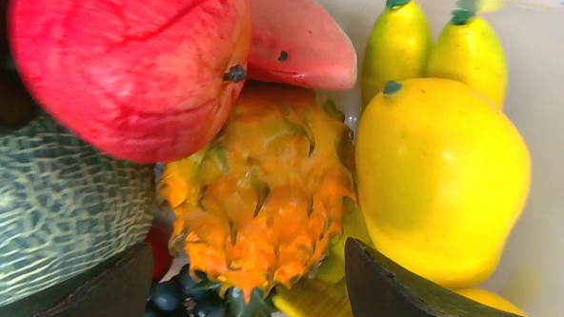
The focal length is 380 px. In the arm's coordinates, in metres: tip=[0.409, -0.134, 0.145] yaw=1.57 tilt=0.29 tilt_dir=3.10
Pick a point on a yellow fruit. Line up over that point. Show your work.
Yellow fruit: pixel (440, 172)
Going straight down, the gripper lands at: (248, 233)
Offset right in the picture ≈ 0.069 m
Offset up in the picture ≈ 0.031 m
Picture right, in the arm's axes = (cos(yaw), sin(yaw)) = (cos(1.57), sin(1.57)) = (0.001, 1.000)
Picture up, in the arm's axes = (-sin(yaw), cos(yaw)) = (-1.000, 0.001)
Move = offset right × picture right + offset up × picture up = 0.069 × (0.001, 1.000) + 0.031 × (-1.000, 0.001) = (-0.031, 0.069) m
Target = tip + move = (0.409, -0.134) + (-0.031, 0.069) = (0.378, -0.065) m
Length of the move = √((-0.031)² + 0.069²) = 0.076 m
Lined up already (within 0.02 m)? 0.076 ≥ 0.02, so no
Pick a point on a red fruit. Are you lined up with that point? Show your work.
Red fruit: pixel (126, 53)
Going straight down, the gripper lands at: (248, 233)
Offset right in the picture ≈ -0.027 m
Offset up in the picture ≈ 0.078 m
Picture right, in the arm's axes = (cos(yaw), sin(yaw)) = (cos(1.57), sin(1.57)) = (0.001, 1.000)
Picture up, in the arm's axes = (-sin(yaw), cos(yaw)) = (-1.000, 0.001)
Move = offset right × picture right + offset up × picture up = -0.027 × (0.001, 1.000) + 0.078 × (-1.000, 0.001) = (-0.078, -0.027) m
Target = tip + move = (0.409, -0.134) + (-0.078, -0.027) = (0.331, -0.161) m
Length of the move = √((-0.078)² + (-0.027)²) = 0.083 m
Lined up (within 0.02 m)? 0.083 ≥ 0.02, so no
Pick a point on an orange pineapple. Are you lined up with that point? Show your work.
Orange pineapple: pixel (259, 196)
Going straight down, the gripper lands at: (248, 233)
Offset right in the picture ≈ 0.005 m
Offset up in the picture ≈ 0.017 m
Picture right, in the arm's axes = (cos(yaw), sin(yaw)) = (cos(1.57), sin(1.57)) = (0.001, 1.000)
Picture up, in the arm's axes = (-sin(yaw), cos(yaw)) = (-1.000, 0.001)
Move = offset right × picture right + offset up × picture up = 0.005 × (0.001, 1.000) + 0.017 × (-1.000, 0.001) = (-0.017, 0.005) m
Target = tip + move = (0.409, -0.134) + (-0.017, 0.005) = (0.392, -0.129) m
Length of the move = √((-0.017)² + 0.005²) = 0.018 m
Lined up (within 0.02 m)? 0.018 < 0.02, so yes
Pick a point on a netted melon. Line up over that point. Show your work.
Netted melon: pixel (40, 215)
Going straight down, the gripper lands at: (248, 233)
Offset right in the picture ≈ -0.078 m
Offset up in the picture ≈ 0.016 m
Picture right, in the arm's axes = (cos(yaw), sin(yaw)) = (cos(1.57), sin(1.57)) = (0.001, 1.000)
Picture up, in the arm's axes = (-sin(yaw), cos(yaw)) = (-1.000, 0.001)
Move = offset right × picture right + offset up × picture up = -0.078 × (0.001, 1.000) + 0.016 × (-1.000, 0.001) = (-0.016, -0.078) m
Target = tip + move = (0.409, -0.134) + (-0.016, -0.078) = (0.393, -0.212) m
Length of the move = √((-0.016)² + (-0.078)²) = 0.080 m
Lined up already (within 0.02 m)? 0.080 ≥ 0.02, so no
